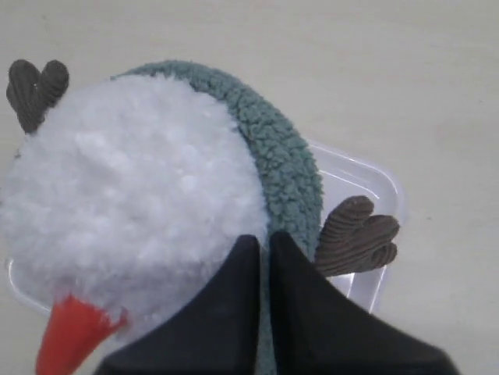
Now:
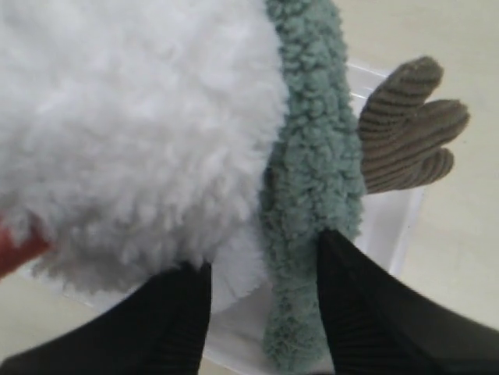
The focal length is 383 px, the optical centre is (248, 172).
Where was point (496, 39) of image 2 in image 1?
[421, 127]
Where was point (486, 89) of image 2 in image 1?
[426, 171]
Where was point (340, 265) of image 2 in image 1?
on the gripper
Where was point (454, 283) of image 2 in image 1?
[453, 341]
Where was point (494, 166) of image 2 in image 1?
[452, 233]
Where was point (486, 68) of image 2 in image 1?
[421, 153]
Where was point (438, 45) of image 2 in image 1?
[378, 145]
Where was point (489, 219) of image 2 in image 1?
[462, 279]
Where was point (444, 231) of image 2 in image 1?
[432, 300]
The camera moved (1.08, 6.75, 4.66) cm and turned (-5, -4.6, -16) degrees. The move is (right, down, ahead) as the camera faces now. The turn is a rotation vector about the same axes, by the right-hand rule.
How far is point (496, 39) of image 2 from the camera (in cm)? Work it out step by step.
Match in image 1: (421, 127)
Lens distortion: small
Without the rotation = (421, 127) rotated by (5, 4.6, 16) degrees = (472, 147)
Shift in y = 147 - 39 = 108 px
Pixels from centre = 147 - 172 = -25 px
Depth = (focal length × move down - pixels from centre × move ahead) / shift = (383 × 6.75 - (-25) × 4.66) / 108 = (2585.25 - (-116.5)) / 108 = 2701.75 / 108 = 25.0 cm
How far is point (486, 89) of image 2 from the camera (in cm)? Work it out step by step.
Match in image 1: (426, 171)
Lens distortion: small
Without the rotation = (426, 171) rotated by (5, 4.6, 16) degrees = (462, 193)
Shift in y = 193 - 89 = 104 px
Pixels from centre = 193 - 172 = 21 px
Depth = (focal length × move down - pixels from centre × move ahead) / shift = (383 × 6.75 - 21 × 4.66) / 104 = (2585.25 - 97.86) / 104 = 2487.39 / 104 = 23.9 cm
